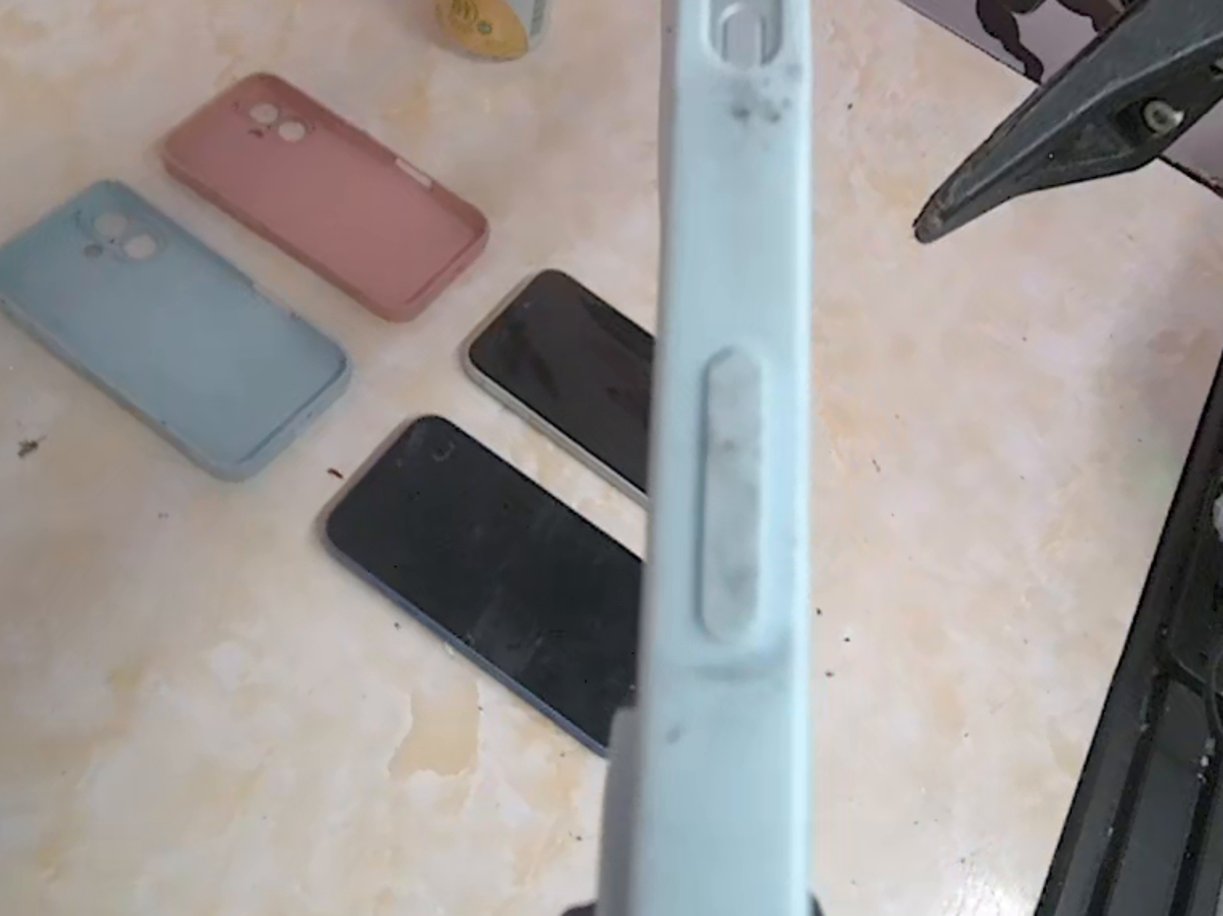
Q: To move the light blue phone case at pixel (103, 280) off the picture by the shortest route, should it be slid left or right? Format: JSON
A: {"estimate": "left"}
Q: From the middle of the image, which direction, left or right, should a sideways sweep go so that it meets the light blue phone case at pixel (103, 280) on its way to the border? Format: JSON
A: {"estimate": "left"}
